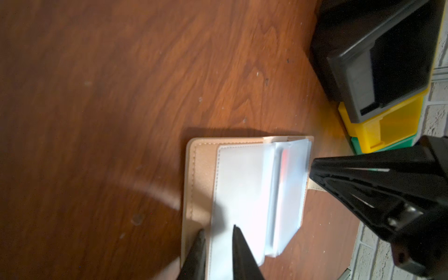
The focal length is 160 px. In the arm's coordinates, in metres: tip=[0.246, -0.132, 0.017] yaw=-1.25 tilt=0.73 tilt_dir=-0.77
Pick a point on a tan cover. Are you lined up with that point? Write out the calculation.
Tan cover: at (198, 169)
Going straight down, the gripper lands at: (210, 229)
Gap right in the image: about -0.008 m
Gap up in the image: about 0.039 m
Image right, in the arm's axes = (cos(yaw), sin(yaw)) = (cos(-1.25), sin(-1.25)) = (0.315, -0.949)
Image up, in the arm's axes = (-sin(yaw), cos(yaw)) = (0.949, 0.315)
Move = gap right * image right + gap up * image up = -0.008 * (0.315, -0.949) + 0.039 * (0.949, 0.315) = (0.034, 0.020) m
New position = tip + move = (0.246, -0.132) + (0.034, 0.020) = (0.280, -0.112) m
Length of the move = sqrt(0.034^2 + 0.020^2) = 0.039 m
Lined up (within 0.02 m)? 0.039 >= 0.02, so no
